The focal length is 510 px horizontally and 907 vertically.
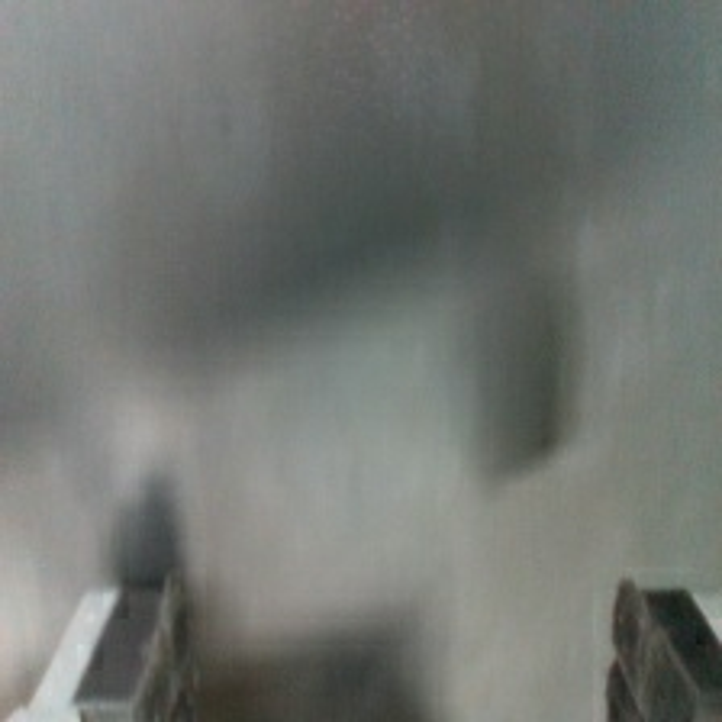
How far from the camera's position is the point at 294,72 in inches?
2.97

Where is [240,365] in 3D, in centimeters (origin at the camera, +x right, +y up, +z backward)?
(-2.0, -0.1, -8.2)

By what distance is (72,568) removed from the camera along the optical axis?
8.2cm

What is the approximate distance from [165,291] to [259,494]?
0.02 meters

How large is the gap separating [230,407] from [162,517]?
15 millimetres

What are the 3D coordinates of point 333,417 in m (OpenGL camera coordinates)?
(-0.006, -0.006, -0.087)

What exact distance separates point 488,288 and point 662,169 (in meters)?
0.04

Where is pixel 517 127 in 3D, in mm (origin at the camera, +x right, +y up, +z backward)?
(25, 21, -85)

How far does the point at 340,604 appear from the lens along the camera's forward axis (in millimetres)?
95

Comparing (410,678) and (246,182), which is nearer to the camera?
(246,182)

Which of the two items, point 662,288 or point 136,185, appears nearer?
point 136,185

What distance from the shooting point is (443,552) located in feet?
0.32

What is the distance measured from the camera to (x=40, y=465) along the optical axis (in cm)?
7.8

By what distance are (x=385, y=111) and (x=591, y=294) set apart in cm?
4.4

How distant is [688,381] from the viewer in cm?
10.3

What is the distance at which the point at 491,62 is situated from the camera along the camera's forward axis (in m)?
0.08

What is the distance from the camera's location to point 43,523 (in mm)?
80

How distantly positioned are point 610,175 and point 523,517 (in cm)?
3.9

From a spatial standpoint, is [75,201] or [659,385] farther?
[659,385]

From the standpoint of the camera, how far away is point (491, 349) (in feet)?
0.30

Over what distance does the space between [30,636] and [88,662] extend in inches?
1.03
